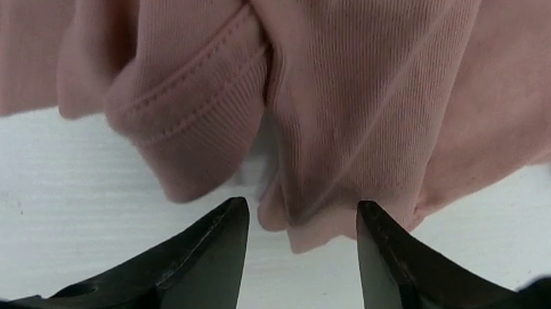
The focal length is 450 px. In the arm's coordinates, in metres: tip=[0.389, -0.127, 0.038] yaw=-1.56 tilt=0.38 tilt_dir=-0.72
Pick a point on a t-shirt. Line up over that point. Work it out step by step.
T-shirt: at (414, 24)
Where the gripper would land: (301, 208)
Error right in the picture ≈ 0.027 m
Error up in the picture ≈ 0.065 m
Picture right, in the arm's axes = (cos(yaw), sin(yaw)) = (cos(-1.56), sin(-1.56)) = (0.011, -1.000)
Picture up, in the arm's axes = (-sin(yaw), cos(yaw)) = (1.000, 0.011)
Move = error right * picture right + error up * picture up = 0.027 * (0.011, -1.000) + 0.065 * (1.000, 0.011) = (0.065, -0.026) m
Target = tip + move = (0.389, -0.127) + (0.065, -0.026) = (0.454, -0.153) m
Length of the move = sqrt(0.065^2 + (-0.026)^2) = 0.070 m
Lined up already (within 0.02 m)? 0.070 >= 0.02, so no
